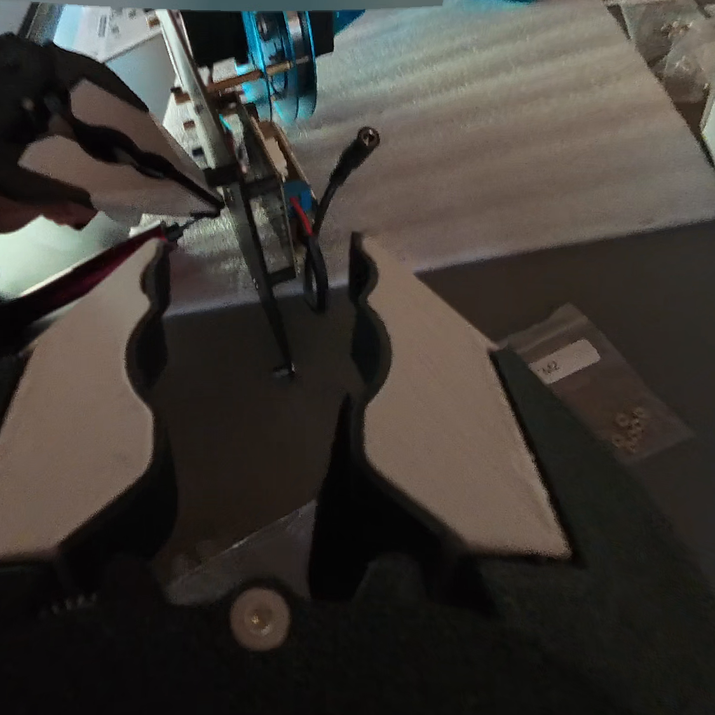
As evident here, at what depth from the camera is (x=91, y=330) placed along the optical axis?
90 mm

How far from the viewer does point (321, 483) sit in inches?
8.58

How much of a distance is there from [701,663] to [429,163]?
0.875ft

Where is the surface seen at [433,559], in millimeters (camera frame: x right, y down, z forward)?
(8, 25, 71)

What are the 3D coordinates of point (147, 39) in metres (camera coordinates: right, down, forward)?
(-0.233, -0.352, 0.490)

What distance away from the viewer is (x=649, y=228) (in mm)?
240

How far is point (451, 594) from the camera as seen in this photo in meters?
0.073

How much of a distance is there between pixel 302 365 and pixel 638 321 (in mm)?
138

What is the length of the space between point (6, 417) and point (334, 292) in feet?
0.659

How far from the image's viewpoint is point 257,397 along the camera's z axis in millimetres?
244

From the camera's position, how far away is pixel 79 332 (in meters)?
0.089

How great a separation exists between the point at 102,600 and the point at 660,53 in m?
0.355

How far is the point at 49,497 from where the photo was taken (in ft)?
0.209

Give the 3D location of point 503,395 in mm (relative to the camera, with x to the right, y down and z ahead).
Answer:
(22, 5, 90)

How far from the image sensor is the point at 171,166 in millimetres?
241

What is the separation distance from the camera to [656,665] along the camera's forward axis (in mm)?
62

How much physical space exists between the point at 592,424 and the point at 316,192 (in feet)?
0.615
